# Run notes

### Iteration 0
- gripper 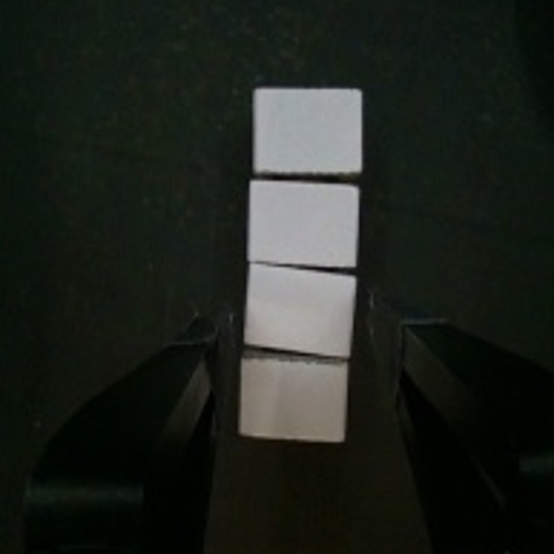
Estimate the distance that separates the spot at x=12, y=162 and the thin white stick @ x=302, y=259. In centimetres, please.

13.2 centimeters


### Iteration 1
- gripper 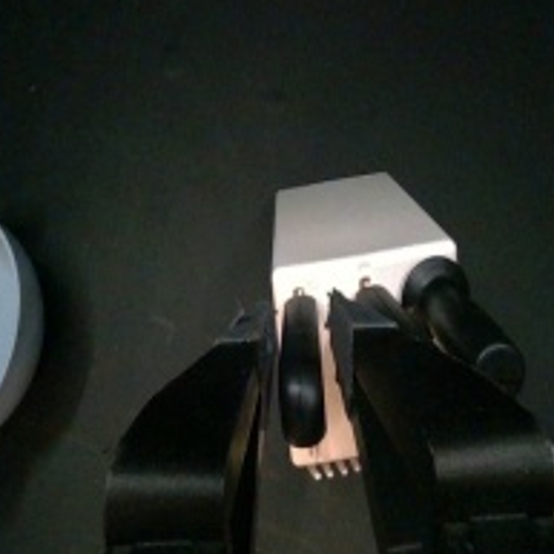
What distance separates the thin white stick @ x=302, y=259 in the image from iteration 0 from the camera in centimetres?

15.4 centimeters

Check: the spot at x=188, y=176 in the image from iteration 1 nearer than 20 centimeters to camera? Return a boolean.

false

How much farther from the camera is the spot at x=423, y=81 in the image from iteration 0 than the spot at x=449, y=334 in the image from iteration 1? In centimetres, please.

4.5 centimeters

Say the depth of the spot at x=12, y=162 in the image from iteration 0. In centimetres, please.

19.2 centimeters

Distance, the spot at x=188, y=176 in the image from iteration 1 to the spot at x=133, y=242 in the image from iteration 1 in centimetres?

5.4 centimeters

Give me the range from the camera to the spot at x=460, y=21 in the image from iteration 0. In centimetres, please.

18.1 centimeters

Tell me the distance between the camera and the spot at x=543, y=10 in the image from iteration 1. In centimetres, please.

32.1 centimeters

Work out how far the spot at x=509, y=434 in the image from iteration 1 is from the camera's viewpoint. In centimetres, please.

7.3 centimeters

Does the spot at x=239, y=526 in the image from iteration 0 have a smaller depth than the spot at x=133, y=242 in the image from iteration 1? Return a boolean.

true

